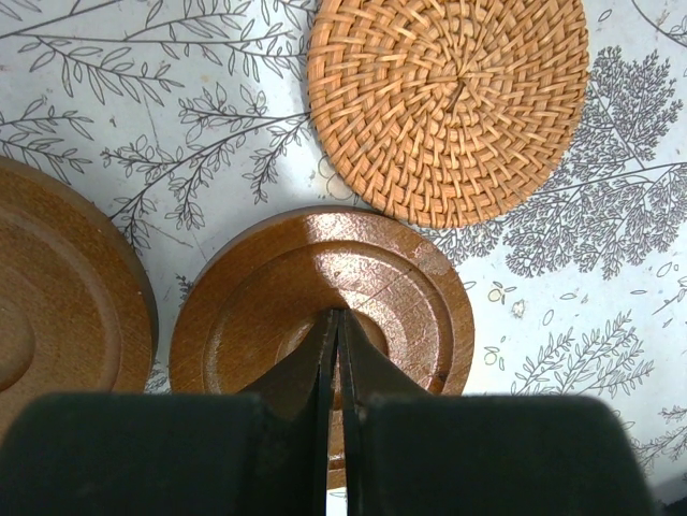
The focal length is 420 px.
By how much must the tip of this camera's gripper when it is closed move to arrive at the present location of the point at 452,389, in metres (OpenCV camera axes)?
(0.045, 0.030, 0.013)

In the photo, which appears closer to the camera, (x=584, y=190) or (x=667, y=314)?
(x=584, y=190)

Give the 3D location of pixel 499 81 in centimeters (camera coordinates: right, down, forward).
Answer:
(5.1, -6.1, 13.8)

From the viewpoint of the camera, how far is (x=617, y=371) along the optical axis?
0.639 feet

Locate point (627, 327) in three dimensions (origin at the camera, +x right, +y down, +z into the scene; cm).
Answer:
(12.8, 2.9, 18.9)

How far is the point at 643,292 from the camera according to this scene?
0.608 feet

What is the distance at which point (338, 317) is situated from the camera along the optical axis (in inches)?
5.24

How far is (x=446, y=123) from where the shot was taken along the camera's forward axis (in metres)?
0.138

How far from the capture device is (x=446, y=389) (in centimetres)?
16.2

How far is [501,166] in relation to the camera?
14.6 cm

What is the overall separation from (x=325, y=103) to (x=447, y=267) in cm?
6.8

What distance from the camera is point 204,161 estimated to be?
0.130 m

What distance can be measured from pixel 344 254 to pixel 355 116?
0.144 ft

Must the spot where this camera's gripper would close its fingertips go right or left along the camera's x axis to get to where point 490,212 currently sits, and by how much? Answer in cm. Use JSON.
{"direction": "right", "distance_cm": 5.6}

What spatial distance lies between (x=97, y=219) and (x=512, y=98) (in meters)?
0.138

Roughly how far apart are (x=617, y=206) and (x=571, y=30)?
7.2 centimetres

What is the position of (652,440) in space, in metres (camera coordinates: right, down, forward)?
(0.158, 0.091, 0.213)

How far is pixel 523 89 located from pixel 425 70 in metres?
0.036

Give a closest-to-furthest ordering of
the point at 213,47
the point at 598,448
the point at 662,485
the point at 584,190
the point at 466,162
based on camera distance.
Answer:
the point at 598,448
the point at 213,47
the point at 466,162
the point at 584,190
the point at 662,485

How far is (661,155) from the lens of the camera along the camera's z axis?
168mm

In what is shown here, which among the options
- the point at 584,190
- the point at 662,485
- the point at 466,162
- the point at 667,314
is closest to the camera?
the point at 466,162

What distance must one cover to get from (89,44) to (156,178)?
0.130ft

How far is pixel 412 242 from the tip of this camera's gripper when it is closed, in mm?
38

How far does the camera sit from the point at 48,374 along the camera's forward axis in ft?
0.419

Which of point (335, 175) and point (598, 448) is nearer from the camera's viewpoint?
point (598, 448)

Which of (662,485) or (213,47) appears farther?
(662,485)

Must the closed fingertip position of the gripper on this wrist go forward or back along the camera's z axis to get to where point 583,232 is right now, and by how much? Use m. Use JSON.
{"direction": "forward", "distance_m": 0.020}
